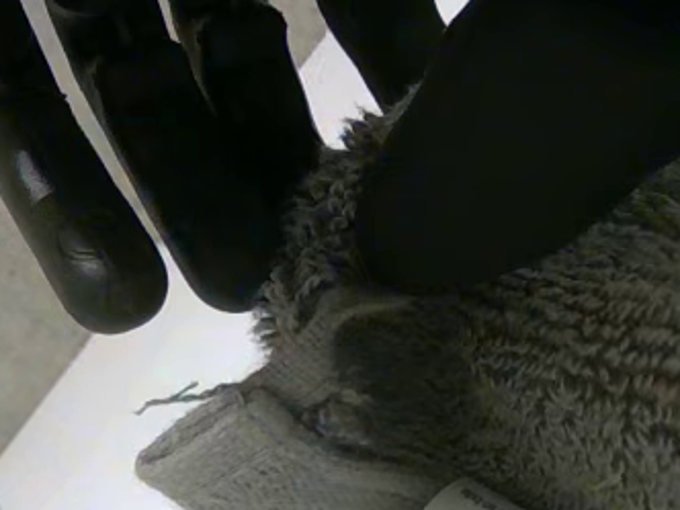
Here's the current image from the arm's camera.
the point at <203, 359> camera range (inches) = 15.2
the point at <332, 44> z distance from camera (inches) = 22.4
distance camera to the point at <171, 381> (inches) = 15.8
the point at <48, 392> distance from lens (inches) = 22.3
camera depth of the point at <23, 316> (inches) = 21.7
